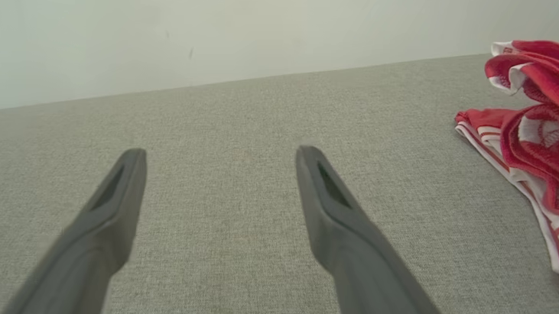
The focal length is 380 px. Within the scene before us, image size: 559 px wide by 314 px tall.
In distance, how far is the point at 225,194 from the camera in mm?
274

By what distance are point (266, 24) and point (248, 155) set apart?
372 mm

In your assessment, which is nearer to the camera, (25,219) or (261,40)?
(25,219)

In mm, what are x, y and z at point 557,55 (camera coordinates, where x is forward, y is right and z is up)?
(237, 165, 61)

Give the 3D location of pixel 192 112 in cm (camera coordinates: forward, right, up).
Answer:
(39.7, -9.4, 4.9)

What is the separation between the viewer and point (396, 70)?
0.467m

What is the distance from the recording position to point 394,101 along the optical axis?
1.259 ft

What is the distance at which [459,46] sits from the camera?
0.651 metres

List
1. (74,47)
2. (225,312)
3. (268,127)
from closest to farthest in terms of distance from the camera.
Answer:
1. (225,312)
2. (268,127)
3. (74,47)

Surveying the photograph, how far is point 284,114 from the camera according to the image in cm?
37.5

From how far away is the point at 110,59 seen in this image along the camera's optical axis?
2.060 feet

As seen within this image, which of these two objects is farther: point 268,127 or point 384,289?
point 268,127

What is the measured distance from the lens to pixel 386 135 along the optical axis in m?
0.326

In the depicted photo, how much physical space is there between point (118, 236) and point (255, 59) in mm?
592

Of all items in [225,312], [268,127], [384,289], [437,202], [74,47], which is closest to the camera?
[384,289]

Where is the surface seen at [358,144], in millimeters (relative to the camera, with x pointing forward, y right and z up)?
(318, 64, 11)

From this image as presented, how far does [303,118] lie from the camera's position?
362 mm

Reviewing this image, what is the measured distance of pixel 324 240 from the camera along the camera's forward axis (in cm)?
8.9

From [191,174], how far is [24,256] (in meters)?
0.131

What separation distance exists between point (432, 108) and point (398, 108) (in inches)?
1.19

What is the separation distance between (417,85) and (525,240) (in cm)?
22.5

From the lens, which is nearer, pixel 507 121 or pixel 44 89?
pixel 507 121

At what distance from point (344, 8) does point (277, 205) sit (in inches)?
17.80
